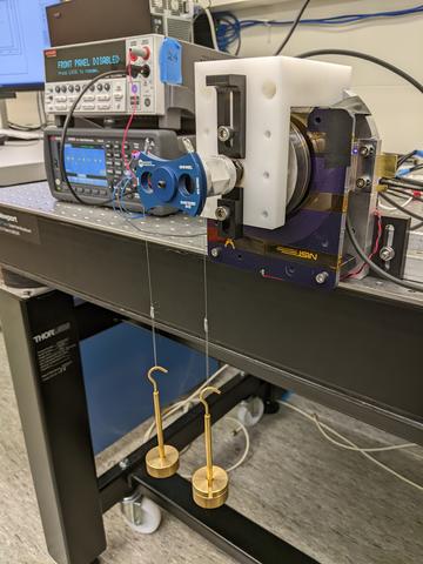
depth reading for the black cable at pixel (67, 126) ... 85.4 cm
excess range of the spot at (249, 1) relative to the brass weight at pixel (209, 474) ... 40.6 cm
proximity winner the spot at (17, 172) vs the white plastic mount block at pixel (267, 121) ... the white plastic mount block at pixel (267, 121)
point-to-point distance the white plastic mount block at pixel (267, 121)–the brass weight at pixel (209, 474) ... 43.6 cm
